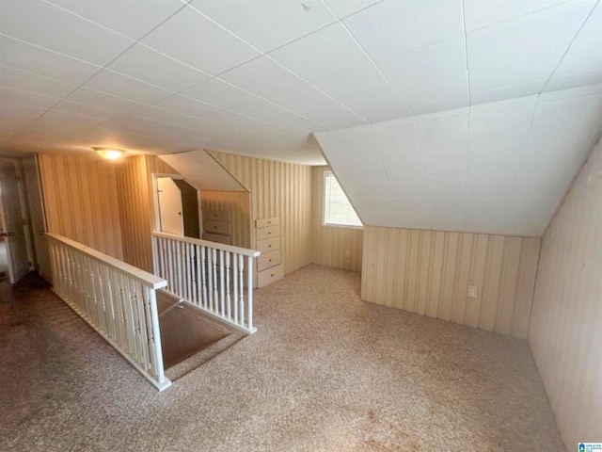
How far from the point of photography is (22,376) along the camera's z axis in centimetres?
198

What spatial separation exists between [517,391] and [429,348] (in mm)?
666

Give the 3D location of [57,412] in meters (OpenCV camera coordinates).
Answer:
(-1.60, 1.23, 1.66)

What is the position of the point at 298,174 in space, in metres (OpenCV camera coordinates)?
(-0.04, -0.96, 4.71)

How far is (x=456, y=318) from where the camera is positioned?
9.76ft

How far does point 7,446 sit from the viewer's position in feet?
4.71

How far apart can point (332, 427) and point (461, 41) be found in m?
2.11

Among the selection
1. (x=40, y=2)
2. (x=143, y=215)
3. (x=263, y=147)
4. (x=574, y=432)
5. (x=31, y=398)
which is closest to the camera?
(x=40, y=2)

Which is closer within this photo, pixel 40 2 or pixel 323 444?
pixel 40 2

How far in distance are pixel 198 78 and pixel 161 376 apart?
6.75 ft

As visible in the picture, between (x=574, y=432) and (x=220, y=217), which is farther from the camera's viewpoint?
(x=220, y=217)

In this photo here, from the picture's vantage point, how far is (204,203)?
445 centimetres

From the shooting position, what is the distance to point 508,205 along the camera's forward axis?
2279mm

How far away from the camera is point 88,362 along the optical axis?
7.07ft

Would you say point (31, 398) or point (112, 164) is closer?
point (31, 398)

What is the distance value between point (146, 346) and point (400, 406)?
6.43 feet

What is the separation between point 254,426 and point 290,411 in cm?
25

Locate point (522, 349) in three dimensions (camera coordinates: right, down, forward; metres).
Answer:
(2.15, 1.20, 2.44)

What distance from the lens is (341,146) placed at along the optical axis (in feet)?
7.38

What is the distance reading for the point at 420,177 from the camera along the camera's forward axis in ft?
7.41

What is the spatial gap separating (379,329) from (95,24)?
10.1 ft

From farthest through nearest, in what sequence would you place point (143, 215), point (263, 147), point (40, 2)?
point (143, 215)
point (263, 147)
point (40, 2)

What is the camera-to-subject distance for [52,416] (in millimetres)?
1631
